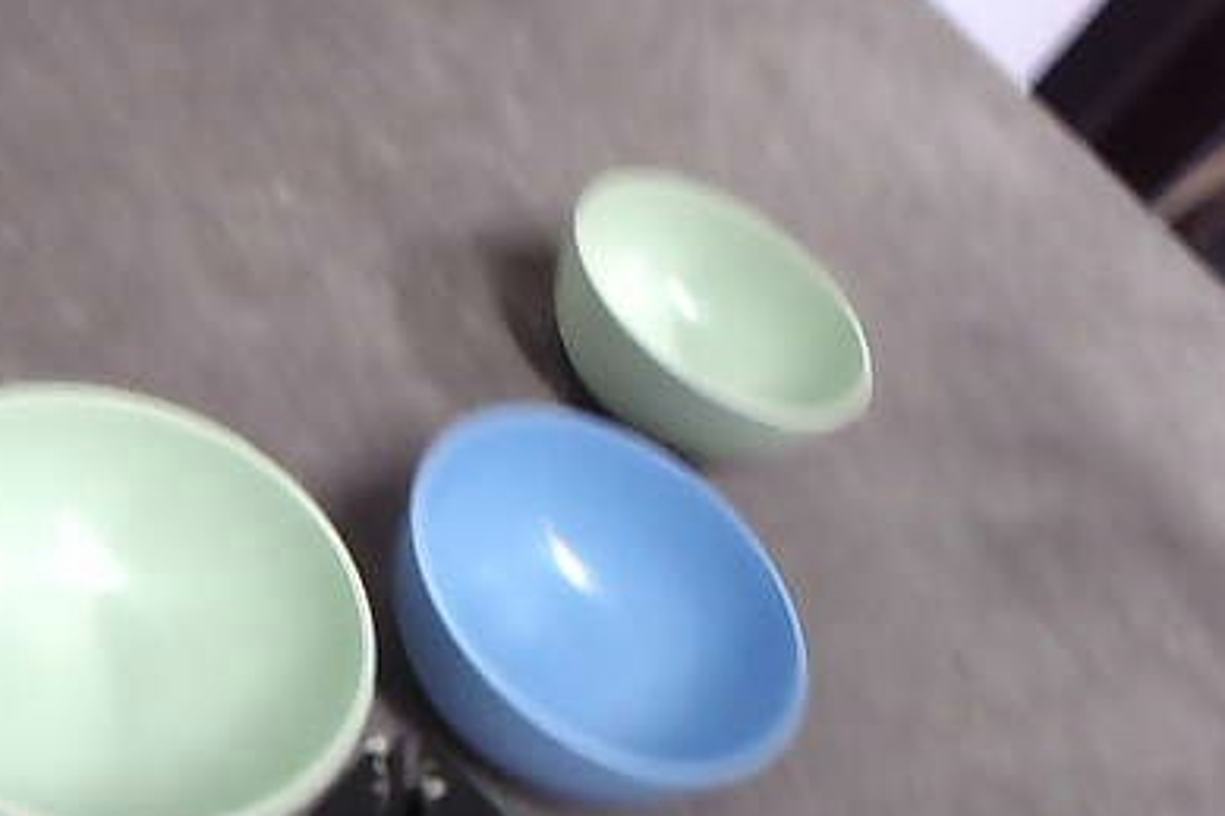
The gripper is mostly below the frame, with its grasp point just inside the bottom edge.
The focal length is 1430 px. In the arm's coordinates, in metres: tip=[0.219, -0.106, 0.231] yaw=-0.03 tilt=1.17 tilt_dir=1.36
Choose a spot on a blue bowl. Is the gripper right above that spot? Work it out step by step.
Blue bowl: at (603, 603)
Going straight down, the gripper lands: below the picture
Offset right in the picture: about 0.165 m
Offset up in the picture: about 0.246 m
Picture right, in the arm's axes = (cos(yaw), sin(yaw)) = (cos(-0.03), sin(-0.03)) = (1.000, -0.030)
Picture up, in the arm's axes = (-sin(yaw), cos(yaw)) = (0.030, 1.000)
Move = offset right * picture right + offset up * picture up = 0.165 * (1.000, -0.030) + 0.246 * (0.030, 1.000) = (0.172, 0.241) m
New position = tip + move = (0.219, -0.106) + (0.172, 0.241) = (0.391, 0.135) m
Length of the move = sqrt(0.172^2 + 0.241^2) = 0.296 m
Lined up (within 0.02 m)? 0.296 >= 0.02, so no
